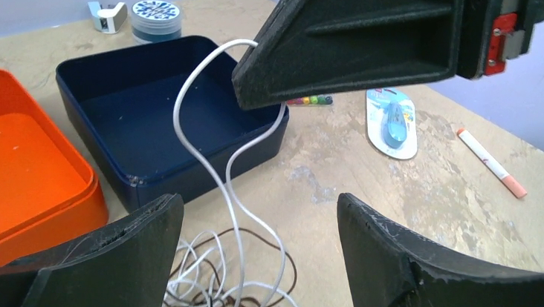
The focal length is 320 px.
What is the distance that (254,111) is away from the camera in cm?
39.7

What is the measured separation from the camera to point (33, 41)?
1.407ft

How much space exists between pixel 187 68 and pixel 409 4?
1.223ft

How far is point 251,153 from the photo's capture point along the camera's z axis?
1.078 feet

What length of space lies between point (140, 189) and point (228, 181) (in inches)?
3.81

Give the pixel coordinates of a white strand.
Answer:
[177, 111]

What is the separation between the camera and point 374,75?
122 millimetres

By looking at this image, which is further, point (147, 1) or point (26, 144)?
point (147, 1)

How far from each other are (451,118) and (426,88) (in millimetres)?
78

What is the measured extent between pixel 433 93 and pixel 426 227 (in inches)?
11.77

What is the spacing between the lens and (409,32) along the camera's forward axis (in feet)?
0.385

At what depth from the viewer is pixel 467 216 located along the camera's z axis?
370 millimetres

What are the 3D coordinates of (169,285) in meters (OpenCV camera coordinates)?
(-0.082, 0.105, 0.257)

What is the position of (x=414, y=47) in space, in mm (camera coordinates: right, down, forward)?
(54, -41, 120)

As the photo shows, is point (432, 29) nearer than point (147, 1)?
Yes

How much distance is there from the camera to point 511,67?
0.504 metres

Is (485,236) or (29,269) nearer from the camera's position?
(29,269)

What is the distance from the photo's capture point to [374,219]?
0.107m
